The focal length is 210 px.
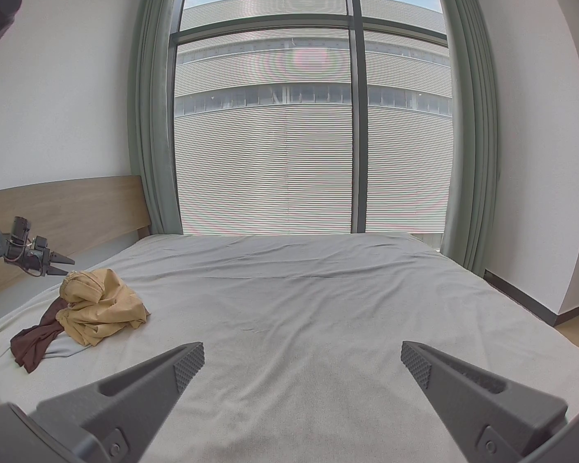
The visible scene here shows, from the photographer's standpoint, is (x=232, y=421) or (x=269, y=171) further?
(x=269, y=171)

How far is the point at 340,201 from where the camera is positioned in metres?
1.57

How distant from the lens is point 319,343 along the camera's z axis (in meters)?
0.47

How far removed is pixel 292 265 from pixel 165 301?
0.54 m

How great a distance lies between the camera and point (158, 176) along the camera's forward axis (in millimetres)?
1409

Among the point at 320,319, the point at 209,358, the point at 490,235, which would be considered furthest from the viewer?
the point at 490,235

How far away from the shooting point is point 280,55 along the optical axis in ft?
4.39

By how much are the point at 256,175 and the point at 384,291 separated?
47.75 inches

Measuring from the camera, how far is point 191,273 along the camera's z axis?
0.88 meters

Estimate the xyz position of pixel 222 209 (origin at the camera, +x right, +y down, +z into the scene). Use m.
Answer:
(-0.520, -0.171, 1.612)

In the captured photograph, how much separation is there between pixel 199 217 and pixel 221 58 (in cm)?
127.2

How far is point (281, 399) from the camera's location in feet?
1.09

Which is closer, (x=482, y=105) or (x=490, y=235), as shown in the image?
(x=482, y=105)

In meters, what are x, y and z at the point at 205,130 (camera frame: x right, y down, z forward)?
(-0.647, -0.768, 1.492)

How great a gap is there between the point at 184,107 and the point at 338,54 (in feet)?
4.12

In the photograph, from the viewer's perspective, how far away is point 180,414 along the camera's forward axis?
11.44 inches

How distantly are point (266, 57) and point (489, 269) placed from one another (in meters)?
2.40

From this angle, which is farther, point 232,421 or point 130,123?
point 130,123

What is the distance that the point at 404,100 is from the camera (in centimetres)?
126.5

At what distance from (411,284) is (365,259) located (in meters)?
0.29

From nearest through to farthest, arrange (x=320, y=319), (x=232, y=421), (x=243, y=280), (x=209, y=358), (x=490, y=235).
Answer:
(x=232, y=421)
(x=209, y=358)
(x=320, y=319)
(x=243, y=280)
(x=490, y=235)

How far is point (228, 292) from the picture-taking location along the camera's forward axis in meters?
0.73

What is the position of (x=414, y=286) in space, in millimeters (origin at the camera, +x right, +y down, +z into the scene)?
(454, 200, 692)
